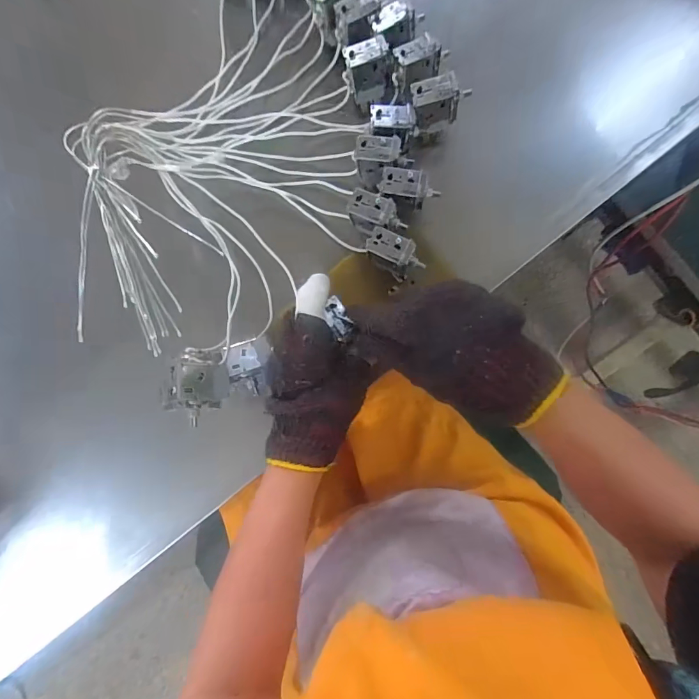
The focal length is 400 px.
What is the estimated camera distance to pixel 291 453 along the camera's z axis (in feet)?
1.042

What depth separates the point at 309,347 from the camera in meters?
0.309

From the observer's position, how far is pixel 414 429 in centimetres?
48.5

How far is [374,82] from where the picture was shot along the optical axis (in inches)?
15.52

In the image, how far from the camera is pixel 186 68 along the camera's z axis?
0.681 metres

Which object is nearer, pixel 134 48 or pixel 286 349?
pixel 286 349

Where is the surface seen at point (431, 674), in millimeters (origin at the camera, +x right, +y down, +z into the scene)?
(40, 159, 197)

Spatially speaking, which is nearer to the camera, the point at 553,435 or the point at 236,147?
the point at 553,435

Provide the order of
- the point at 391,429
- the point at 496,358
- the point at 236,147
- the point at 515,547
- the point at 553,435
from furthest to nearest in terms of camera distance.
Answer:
the point at 391,429 > the point at 236,147 > the point at 515,547 > the point at 553,435 > the point at 496,358

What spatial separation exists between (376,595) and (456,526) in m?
0.109

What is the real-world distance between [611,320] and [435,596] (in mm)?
1229

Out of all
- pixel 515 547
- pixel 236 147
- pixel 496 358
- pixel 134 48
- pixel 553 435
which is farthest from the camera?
pixel 134 48

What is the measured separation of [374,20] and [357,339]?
0.293 metres

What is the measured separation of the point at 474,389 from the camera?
0.250 meters

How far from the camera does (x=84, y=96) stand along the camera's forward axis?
607 millimetres

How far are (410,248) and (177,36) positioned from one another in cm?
62.5

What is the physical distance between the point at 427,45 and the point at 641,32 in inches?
13.40

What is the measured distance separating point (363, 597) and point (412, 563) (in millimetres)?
49

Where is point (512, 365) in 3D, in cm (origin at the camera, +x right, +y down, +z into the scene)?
(10.0, 1.0, 24.8)

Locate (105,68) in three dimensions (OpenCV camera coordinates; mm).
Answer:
(-371, -427, 615)

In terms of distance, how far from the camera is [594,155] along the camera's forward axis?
0.502 m

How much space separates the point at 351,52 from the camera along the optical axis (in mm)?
368
